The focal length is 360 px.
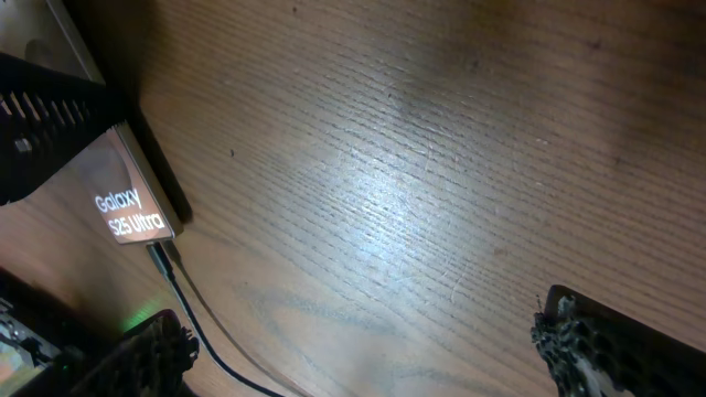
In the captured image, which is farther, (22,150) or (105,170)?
(105,170)

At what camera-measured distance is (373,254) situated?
0.609 ft

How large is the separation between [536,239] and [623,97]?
6.1 cm

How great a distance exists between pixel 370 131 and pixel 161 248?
0.599 ft

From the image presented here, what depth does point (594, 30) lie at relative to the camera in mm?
114

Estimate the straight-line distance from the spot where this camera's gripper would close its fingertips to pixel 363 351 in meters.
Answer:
0.139

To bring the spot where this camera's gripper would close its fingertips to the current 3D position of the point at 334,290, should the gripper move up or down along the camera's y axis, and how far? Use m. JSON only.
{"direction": "down", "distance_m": 0.019}

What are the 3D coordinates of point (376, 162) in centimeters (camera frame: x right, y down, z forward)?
(1.2, -1.6, 16.3)

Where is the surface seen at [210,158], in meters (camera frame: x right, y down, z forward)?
(-0.078, -0.022, 0.200)

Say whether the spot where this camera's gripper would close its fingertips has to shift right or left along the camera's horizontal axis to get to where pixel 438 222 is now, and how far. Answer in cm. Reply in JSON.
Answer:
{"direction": "right", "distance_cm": 4.1}

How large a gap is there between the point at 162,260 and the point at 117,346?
0.656 ft

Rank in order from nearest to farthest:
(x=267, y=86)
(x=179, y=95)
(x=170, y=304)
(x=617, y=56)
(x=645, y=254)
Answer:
(x=617, y=56)
(x=645, y=254)
(x=267, y=86)
(x=179, y=95)
(x=170, y=304)

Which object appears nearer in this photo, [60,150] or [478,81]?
[478,81]

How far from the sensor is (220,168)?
20.1cm

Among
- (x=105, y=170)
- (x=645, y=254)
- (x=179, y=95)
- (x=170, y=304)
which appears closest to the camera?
(x=645, y=254)

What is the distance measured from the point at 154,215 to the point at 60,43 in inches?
4.11

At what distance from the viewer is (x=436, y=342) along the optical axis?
195 millimetres

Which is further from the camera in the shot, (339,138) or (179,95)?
(179,95)

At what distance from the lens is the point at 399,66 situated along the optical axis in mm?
141

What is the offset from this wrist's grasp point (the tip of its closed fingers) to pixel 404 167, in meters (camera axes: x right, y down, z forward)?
(0.024, -0.048, 0.064)

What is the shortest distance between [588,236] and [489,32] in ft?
0.289

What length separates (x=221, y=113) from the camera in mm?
184

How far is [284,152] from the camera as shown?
180mm

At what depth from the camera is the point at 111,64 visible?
0.199 meters

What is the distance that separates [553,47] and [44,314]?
18.72 inches

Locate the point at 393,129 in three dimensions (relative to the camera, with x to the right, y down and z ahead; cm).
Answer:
(1.9, -2.9, 15.3)

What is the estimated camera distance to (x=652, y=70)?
0.370 ft
